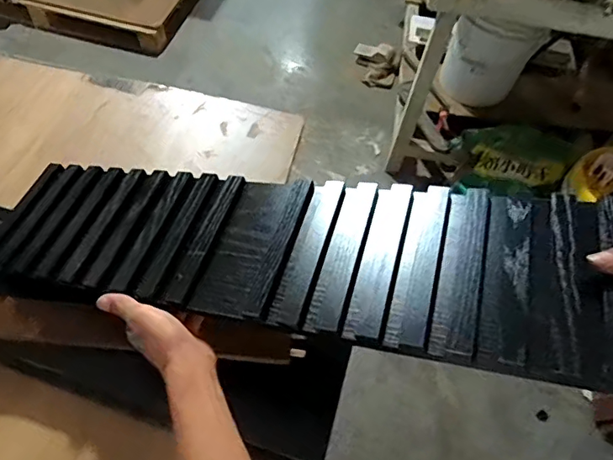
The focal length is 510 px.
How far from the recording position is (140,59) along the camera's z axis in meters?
2.349

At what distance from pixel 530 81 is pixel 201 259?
5.806 feet

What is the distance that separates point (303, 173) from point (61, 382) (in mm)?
1513

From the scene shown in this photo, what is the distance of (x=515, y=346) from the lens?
412 millimetres

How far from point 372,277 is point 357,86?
6.464 feet

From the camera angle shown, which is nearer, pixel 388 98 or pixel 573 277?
pixel 573 277

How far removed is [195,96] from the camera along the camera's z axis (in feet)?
2.903

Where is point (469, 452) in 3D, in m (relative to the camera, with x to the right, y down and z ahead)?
(0.450, 0.614, 1.501)

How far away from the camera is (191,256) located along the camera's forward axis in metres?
0.548

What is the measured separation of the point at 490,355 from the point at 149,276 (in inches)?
13.74

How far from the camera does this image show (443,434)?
1.505 metres

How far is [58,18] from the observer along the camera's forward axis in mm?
2316

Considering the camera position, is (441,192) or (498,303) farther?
(441,192)

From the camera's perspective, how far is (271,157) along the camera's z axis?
84.5 centimetres

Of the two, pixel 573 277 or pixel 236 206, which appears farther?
pixel 236 206

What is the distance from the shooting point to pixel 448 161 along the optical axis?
1957 millimetres

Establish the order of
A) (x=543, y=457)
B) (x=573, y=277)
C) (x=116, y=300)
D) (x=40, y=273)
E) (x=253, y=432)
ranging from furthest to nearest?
(x=543, y=457)
(x=253, y=432)
(x=40, y=273)
(x=116, y=300)
(x=573, y=277)

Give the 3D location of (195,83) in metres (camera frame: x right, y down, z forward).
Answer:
(-0.517, -0.681, 2.321)

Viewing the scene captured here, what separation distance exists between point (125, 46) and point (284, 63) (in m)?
0.759

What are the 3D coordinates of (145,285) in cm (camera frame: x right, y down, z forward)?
(-17.5, 6.0, 54.9)

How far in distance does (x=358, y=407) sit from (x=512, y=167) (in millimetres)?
941

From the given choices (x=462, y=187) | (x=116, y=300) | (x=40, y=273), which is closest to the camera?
(x=116, y=300)

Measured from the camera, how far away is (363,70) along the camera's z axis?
7.783ft
